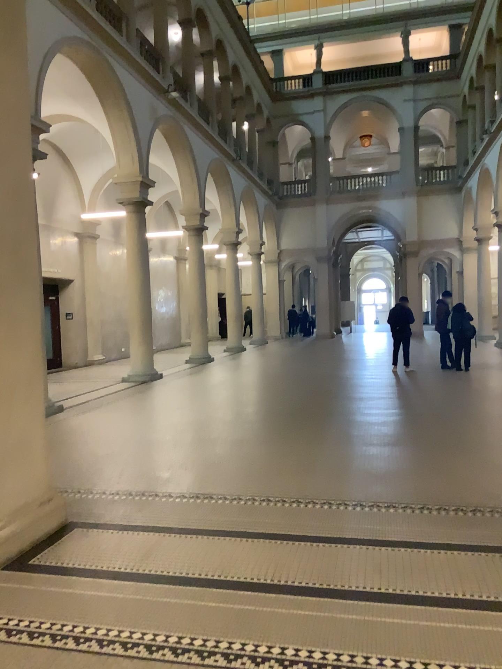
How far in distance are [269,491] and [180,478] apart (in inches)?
33.1

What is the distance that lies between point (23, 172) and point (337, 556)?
11.1 feet

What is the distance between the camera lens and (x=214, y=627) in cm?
271

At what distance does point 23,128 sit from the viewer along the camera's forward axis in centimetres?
402

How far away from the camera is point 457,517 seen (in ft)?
13.0

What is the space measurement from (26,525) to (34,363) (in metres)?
1.11

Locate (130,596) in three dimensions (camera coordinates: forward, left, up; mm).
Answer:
(3023, 650, -1466)

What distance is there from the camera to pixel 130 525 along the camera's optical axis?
13.2ft

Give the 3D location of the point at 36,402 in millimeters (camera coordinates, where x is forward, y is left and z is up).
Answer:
(4016, 1546, -546)

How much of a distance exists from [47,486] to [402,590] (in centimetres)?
264

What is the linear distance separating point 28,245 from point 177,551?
7.72 ft

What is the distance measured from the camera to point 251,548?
359 centimetres

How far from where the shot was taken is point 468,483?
4504 mm

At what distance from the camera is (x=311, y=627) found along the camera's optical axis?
2672mm

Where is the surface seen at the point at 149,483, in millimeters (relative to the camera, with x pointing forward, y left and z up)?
(4809, 875, -1357)

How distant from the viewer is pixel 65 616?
2836 millimetres

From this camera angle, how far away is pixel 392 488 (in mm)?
4512
